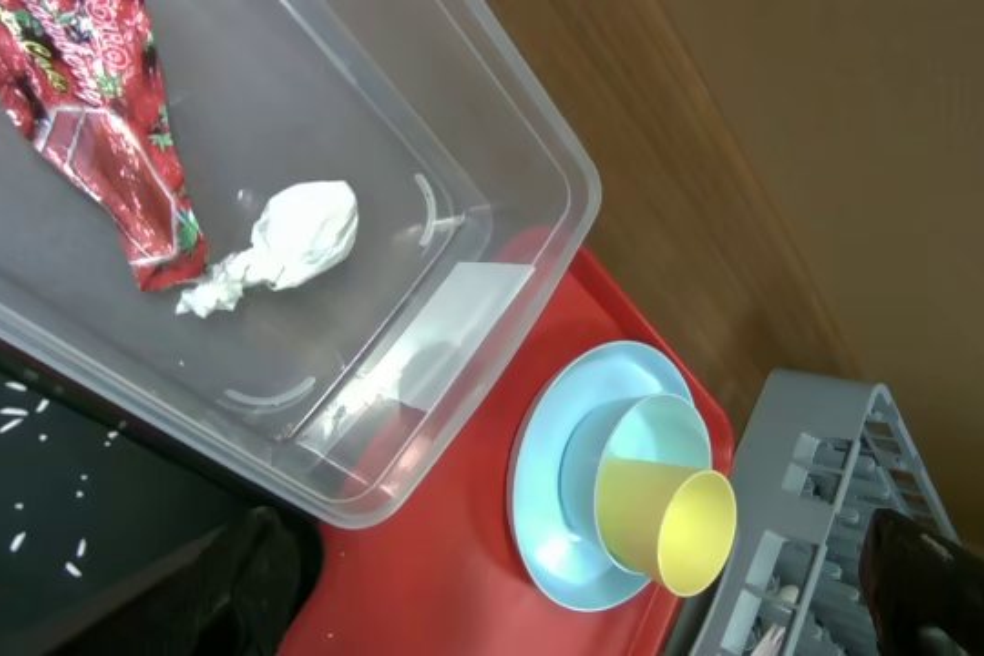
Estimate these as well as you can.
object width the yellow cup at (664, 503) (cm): 8.9
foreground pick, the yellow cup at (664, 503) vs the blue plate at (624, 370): yellow cup
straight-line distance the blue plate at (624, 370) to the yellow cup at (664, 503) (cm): 11.4
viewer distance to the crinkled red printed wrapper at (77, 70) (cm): 21.3
